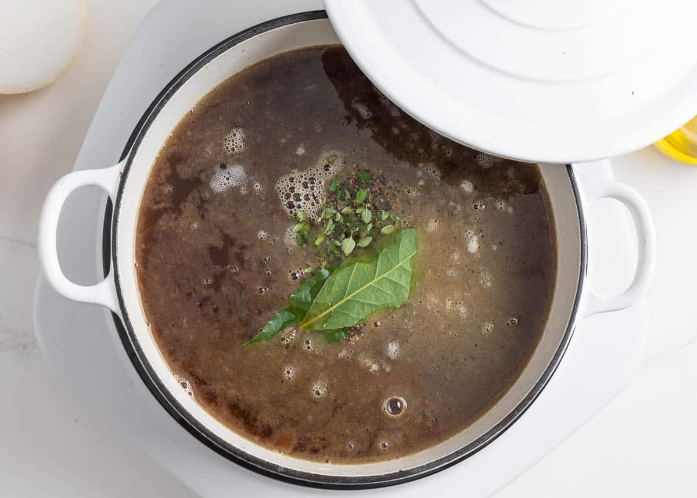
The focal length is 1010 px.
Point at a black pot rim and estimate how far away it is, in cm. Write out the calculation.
Position in the image: (193, 422)
Opposite edges: (123, 157), (454, 464)
Size in pixels = √((454 − 123)² + (464 − 157)²) = 451 px
Physical size ≈ 24.5 cm
Distance from the camera = focal length × physical size / size in pixels = 1010 × 24.5 / 451 = 54.9 cm
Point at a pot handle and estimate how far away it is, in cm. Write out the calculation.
Position in the image: (50, 234)
Opposite edges: (74, 300), (75, 171)
Size in pixels = √((75 − 74)² + (300 − 171)²) = 129 px
Physical size ≈ 6.7 cm
Distance from the camera = focal length × physical size / size in pixels = 1010 × 6.7 / 129 = 52.5 cm
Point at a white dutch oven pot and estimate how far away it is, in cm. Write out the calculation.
Position in the image: (164, 380)
Opposite edges: (47, 204), (628, 305)
Size in pixels = √((628 − 47)² + (305 − 204)²) = 590 px
Physical size ≈ 32.8 cm
Distance from the camera = focal length × physical size / size in pixels = 1010 × 32.8 / 590 = 56.1 cm
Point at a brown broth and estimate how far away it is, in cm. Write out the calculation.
Position in the image: (258, 260)
Opposite edges: (157, 158), (519, 371)
Size in pixels = √((519 − 157)² + (371 − 158)²) = 420 px
Physical size ≈ 24.5 cm
Distance from the camera = focal length × physical size / size in pixels = 1010 × 24.5 / 420 = 58.9 cm
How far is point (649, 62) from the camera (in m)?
0.504
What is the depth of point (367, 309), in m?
0.571
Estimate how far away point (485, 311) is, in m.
0.593
